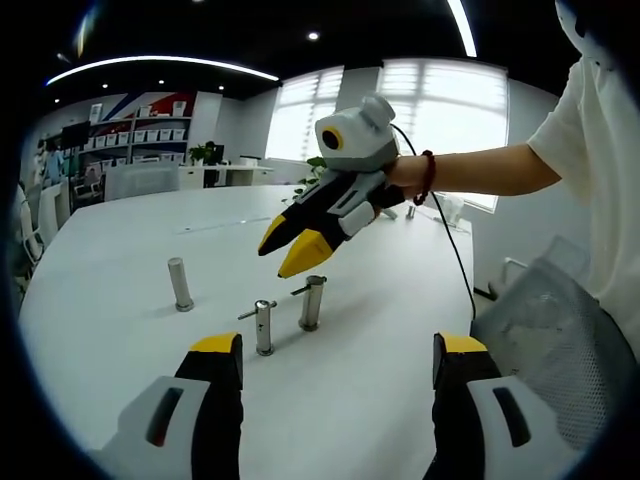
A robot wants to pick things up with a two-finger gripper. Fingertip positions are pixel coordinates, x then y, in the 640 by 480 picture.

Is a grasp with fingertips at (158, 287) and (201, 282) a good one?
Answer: Yes

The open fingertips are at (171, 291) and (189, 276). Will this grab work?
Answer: Yes

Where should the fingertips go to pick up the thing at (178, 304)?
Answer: [[163, 285], [195, 280]]

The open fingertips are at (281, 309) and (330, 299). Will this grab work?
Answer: Yes

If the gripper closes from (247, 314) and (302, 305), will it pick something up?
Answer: No

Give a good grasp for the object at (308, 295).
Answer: [[282, 301], [331, 303]]

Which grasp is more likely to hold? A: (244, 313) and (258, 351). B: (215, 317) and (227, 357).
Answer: A

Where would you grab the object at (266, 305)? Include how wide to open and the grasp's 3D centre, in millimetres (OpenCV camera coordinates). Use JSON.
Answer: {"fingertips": [[238, 350], [276, 312]], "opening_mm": 64, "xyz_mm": [-70, 79, 176]}

